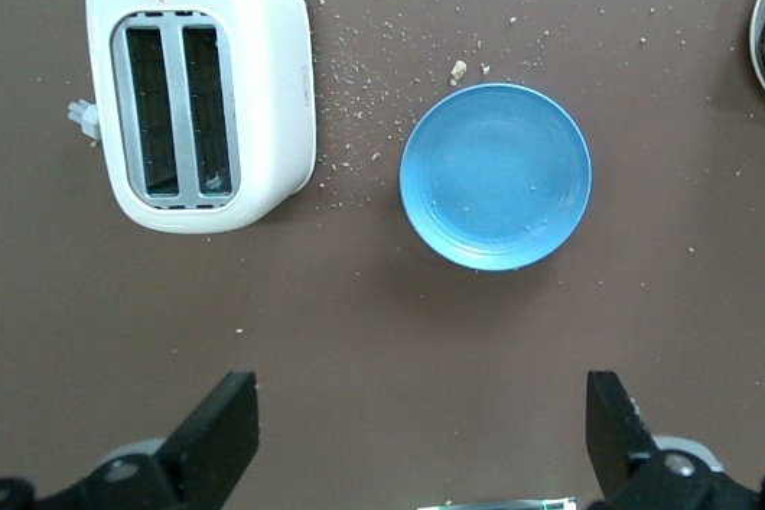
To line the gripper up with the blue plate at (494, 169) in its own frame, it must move 2.7 cm up.
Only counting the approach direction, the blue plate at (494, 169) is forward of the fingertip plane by 43.5 cm.
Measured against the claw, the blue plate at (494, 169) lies right.
